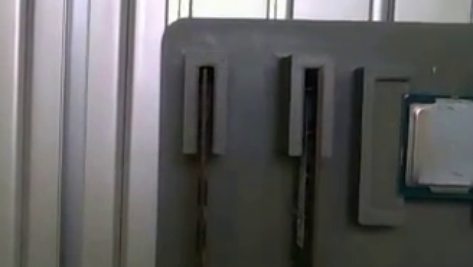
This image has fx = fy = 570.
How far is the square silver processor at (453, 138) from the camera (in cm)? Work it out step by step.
Real size ≈ 3.2 cm
Edges: (449, 190), (456, 100)
Size in the image = √((456 - 449)² + (190 - 100)²) = 90 px
Depth = focal length · real size / size in the image = 570 · 3.2 / 90 = 20.3 cm
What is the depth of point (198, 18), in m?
0.22
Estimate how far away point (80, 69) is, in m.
0.22
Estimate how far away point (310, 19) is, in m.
0.22
